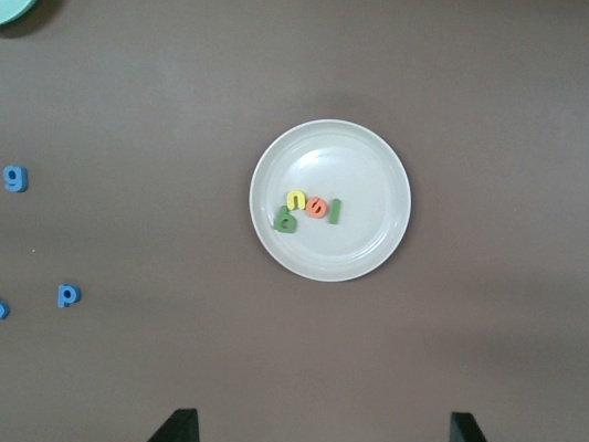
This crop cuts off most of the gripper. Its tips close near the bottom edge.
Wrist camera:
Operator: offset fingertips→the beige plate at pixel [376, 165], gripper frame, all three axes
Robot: Right 3.9 cm, up 14.1 cm and forward 38.7 cm
